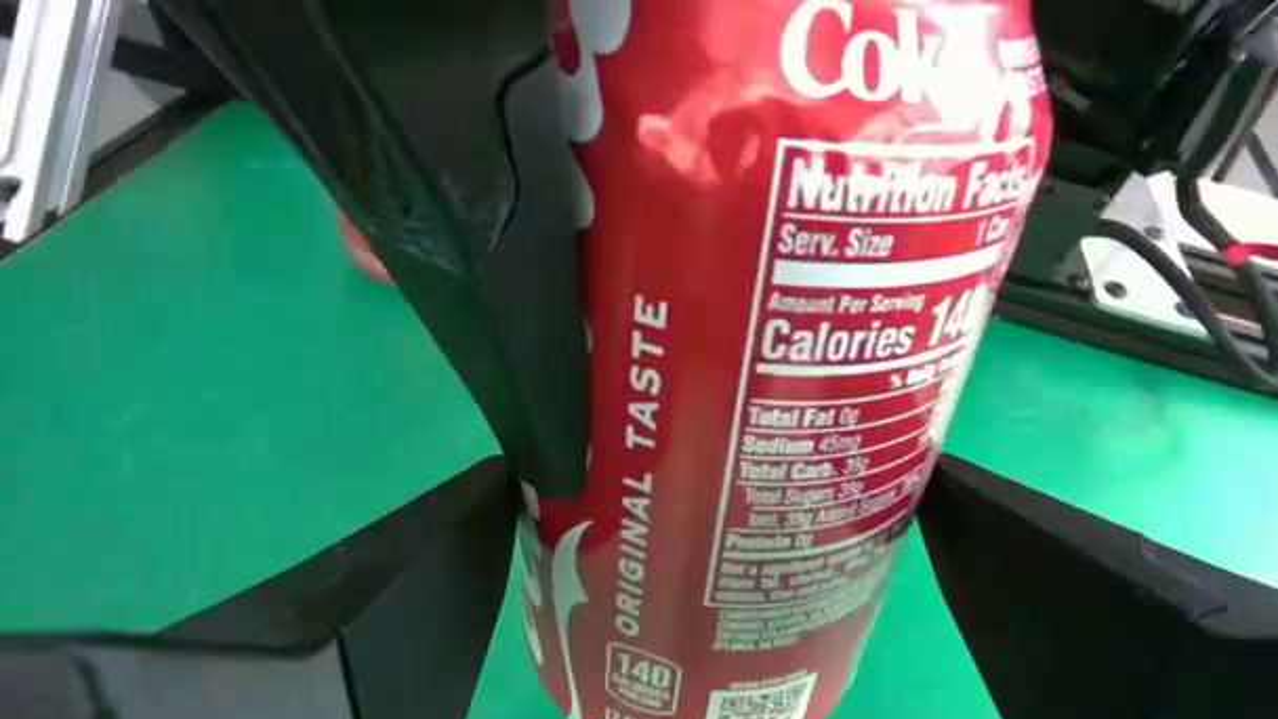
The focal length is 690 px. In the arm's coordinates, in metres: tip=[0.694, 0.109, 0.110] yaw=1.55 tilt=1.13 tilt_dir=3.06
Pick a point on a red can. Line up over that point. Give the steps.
Red can: pixel (810, 135)
Going straight down, the gripper lands at: (735, 489)
Gap right in the picture ≈ -0.008 m (as if seen from straight overhead; perspective puts the point's pixel right of the landing spot)
Gap up in the picture ≈ -0.009 m (as if seen from straight overhead; perspective puts the point's pixel above the landing spot)
Picture right, in the arm's axes = (cos(yaw), sin(yaw)) = (cos(1.55), sin(1.55)) = (0.021, 1.000)
Picture up, in the arm's axes = (-sin(yaw), cos(yaw)) = (-1.000, 0.021)
Move = gap right × picture right + gap up × picture up = -0.008 × (0.021, 1.000) + (-0.009) × (-1.000, 0.021) = (0.009, -0.008) m
New position = tip + move = (0.694, 0.109) + (0.009, -0.008) = (0.703, 0.101) m
Length of the move = √(0.009² + (-0.008)²) = 0.012 m
Already lined up (within 0.02 m)? 0.012 < 0.02, so yes
